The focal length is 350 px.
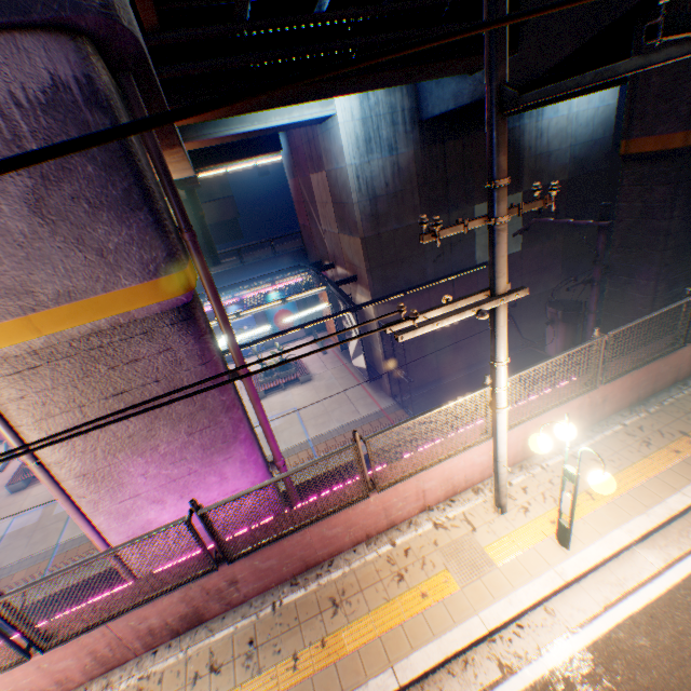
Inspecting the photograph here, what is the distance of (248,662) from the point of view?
500cm

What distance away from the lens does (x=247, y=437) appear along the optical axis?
6629 mm

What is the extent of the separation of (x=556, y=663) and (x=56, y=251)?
8.37m

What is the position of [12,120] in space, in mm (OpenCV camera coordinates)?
(-3747, -2532, 3887)

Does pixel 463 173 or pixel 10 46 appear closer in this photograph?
pixel 10 46

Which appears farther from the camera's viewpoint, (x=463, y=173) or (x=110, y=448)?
(x=463, y=173)

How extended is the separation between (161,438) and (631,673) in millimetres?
7296

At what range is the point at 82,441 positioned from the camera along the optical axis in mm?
5480

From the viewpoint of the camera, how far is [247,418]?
284 inches

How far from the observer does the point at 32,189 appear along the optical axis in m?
4.16

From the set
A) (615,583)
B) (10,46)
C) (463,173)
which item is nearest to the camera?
(10,46)

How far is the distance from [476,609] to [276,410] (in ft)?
56.0

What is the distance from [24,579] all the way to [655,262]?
24.8 meters

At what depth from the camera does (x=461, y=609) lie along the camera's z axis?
5023mm

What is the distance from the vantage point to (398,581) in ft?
18.1

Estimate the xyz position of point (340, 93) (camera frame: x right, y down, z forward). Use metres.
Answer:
(-0.14, -7.25, 9.94)

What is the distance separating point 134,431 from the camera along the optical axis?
5.71 meters

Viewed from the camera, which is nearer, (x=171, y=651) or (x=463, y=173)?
(x=171, y=651)

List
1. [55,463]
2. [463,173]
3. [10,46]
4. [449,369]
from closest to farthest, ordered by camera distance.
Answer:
1. [10,46]
2. [55,463]
3. [463,173]
4. [449,369]

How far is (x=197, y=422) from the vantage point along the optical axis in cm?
604

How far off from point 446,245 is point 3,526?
85.6 ft

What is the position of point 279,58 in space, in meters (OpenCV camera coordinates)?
(-1.47, -6.35, 7.65)

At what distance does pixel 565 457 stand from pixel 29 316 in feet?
24.6
